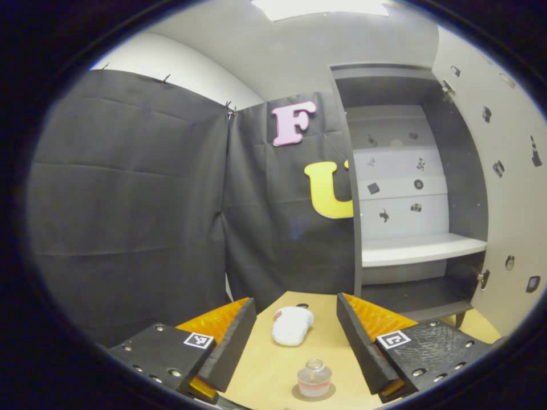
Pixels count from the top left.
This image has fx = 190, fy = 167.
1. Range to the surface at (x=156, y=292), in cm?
63 centimeters.
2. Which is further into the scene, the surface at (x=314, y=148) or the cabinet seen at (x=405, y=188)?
The surface at (x=314, y=148).
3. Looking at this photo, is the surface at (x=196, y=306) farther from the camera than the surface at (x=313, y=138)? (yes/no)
No.
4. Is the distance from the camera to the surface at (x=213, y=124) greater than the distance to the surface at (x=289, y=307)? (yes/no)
Yes.
